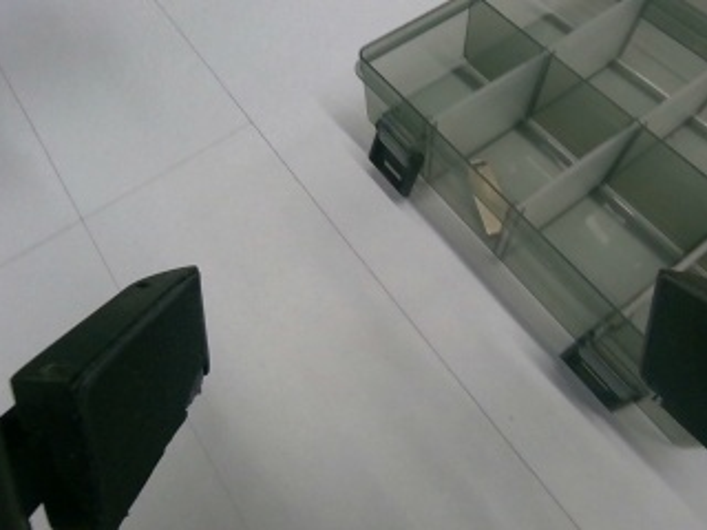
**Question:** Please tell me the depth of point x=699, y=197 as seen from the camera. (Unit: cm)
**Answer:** 17.0

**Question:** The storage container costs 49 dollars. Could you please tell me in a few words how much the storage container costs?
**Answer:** 49 dollars

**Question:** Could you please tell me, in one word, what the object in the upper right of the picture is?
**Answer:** Box

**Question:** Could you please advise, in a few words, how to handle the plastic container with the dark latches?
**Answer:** Grip gently and keep it level.

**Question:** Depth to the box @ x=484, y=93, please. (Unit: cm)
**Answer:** 18.9

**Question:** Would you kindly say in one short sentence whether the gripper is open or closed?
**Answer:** The gripper is open.

